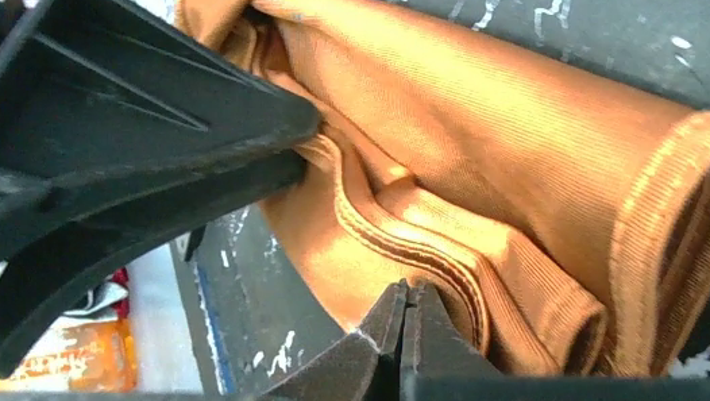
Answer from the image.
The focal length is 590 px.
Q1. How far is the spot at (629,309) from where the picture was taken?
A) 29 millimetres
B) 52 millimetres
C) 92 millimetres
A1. C

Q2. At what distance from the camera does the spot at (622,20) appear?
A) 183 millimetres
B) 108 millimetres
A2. B

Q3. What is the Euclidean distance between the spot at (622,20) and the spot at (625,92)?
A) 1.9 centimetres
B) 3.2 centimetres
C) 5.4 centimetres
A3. A

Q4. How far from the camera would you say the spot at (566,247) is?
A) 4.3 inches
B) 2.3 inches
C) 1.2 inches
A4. A

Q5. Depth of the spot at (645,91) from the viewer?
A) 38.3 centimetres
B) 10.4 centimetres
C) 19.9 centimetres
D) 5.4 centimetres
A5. B

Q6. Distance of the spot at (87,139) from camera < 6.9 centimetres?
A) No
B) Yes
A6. A

